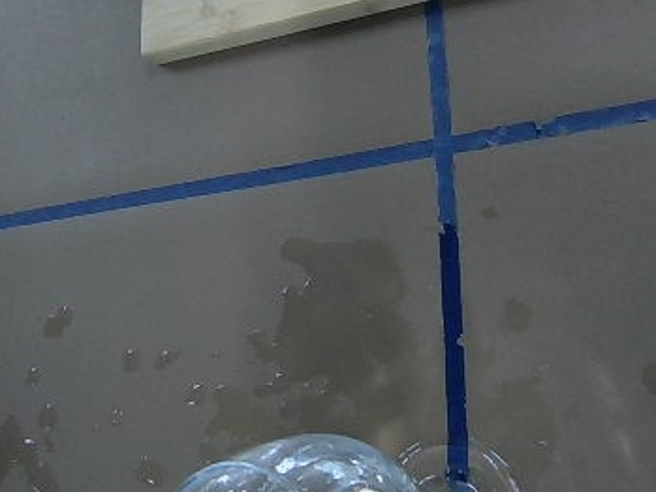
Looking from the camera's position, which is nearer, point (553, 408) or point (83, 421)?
point (553, 408)

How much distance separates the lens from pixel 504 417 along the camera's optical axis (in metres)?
0.418

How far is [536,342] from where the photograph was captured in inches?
16.44

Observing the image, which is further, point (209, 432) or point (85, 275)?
point (85, 275)

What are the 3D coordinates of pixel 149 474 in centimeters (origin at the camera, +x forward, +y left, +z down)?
(50.3, 10.4, 13.3)

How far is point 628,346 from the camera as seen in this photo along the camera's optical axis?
39.9cm

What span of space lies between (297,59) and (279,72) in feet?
0.045

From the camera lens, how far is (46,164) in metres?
0.585

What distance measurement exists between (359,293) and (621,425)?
14.6 cm

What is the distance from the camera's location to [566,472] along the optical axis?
40.1 centimetres

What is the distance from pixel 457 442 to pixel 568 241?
11.2cm

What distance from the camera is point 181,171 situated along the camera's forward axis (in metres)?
0.533

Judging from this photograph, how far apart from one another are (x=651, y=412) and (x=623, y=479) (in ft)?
0.108

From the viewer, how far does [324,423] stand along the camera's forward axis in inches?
18.08

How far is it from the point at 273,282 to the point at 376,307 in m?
0.065

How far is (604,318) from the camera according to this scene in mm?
406

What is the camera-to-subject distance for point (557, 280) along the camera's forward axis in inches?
16.49

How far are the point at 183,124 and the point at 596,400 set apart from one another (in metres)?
0.293

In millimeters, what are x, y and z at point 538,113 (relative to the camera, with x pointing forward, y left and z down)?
(438, -106, -66)

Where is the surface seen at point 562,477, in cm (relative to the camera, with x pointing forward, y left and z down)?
(40.1, -10.8, 10.7)

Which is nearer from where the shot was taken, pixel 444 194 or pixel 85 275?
pixel 444 194

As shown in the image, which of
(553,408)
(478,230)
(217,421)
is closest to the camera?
(553,408)

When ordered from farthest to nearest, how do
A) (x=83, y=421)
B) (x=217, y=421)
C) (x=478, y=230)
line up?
(x=83, y=421), (x=217, y=421), (x=478, y=230)
